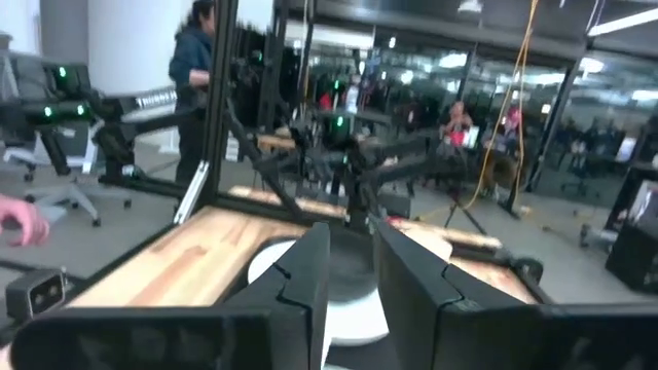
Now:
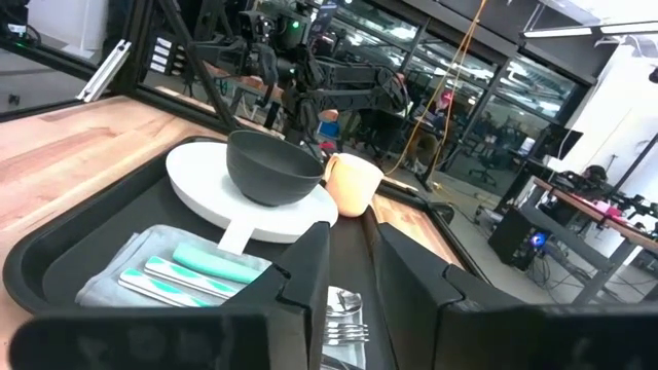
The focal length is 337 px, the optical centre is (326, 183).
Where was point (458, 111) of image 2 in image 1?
[532, 123]
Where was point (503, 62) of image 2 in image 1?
[571, 65]
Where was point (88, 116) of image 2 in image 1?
[183, 238]
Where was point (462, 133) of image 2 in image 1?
[542, 147]
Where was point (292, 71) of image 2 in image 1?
[345, 159]
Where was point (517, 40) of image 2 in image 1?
[583, 39]
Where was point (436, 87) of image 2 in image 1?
[501, 107]
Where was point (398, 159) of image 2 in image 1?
[475, 191]
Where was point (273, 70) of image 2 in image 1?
[328, 168]
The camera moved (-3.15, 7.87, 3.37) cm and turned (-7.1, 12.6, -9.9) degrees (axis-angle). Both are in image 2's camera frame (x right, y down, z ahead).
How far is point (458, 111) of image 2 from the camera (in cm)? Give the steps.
In image 1: (532, 123)
Lens distortion: small
Corrected for the turn = (532, 123) rotated by (7.1, -12.6, 9.9) degrees = (454, 115)
Disparity in x = 454 − 458 = -4 px, too small to triangulate
Depth ≈ 417.9 cm
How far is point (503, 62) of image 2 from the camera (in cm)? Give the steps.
In image 1: (571, 65)
Lens distortion: small
Corrected for the turn = (571, 65) rotated by (7.1, -12.6, 9.9) degrees = (497, 70)
Disparity in y = 70 − 62 = 8 px, too small to triangulate
Depth ≈ 397.1 cm
